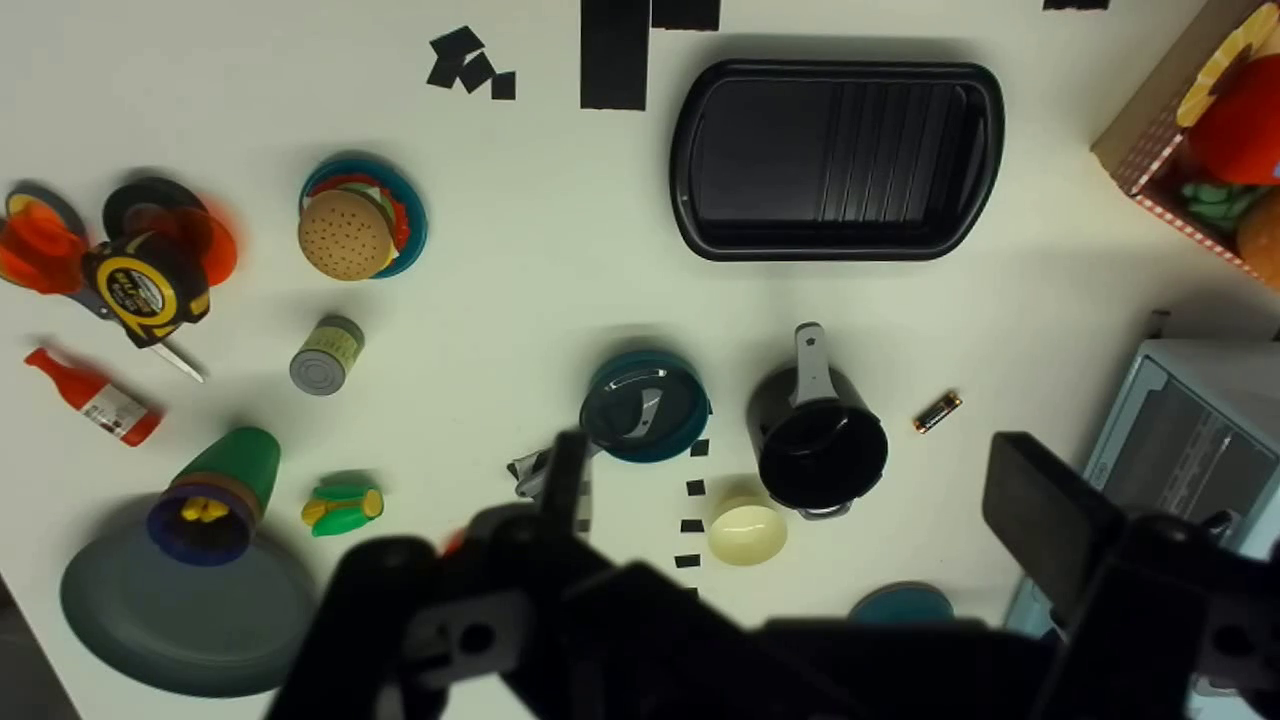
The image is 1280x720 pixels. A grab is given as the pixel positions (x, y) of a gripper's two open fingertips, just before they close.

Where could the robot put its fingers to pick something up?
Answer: [[816, 265], [822, 221]]

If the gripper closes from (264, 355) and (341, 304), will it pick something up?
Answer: No

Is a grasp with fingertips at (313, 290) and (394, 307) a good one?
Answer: No

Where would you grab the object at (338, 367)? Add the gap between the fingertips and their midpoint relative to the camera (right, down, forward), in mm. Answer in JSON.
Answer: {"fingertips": [[292, 335], [364, 373]], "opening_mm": 64, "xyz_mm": [-262, -6, 613]}

